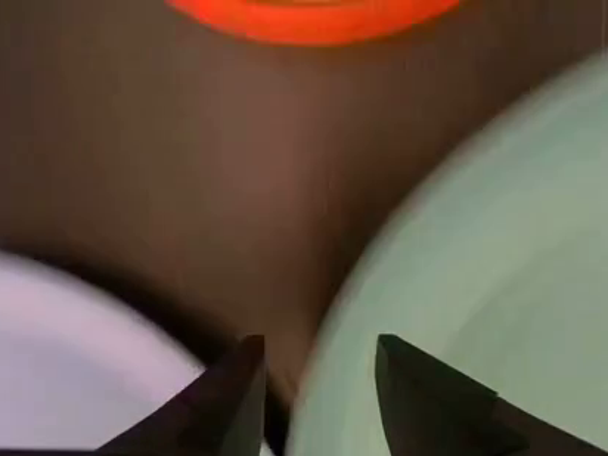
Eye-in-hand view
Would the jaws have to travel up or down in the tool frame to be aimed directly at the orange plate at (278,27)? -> up
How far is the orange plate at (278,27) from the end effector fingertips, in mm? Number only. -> 99
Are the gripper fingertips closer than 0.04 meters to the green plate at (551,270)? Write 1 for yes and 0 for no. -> 0
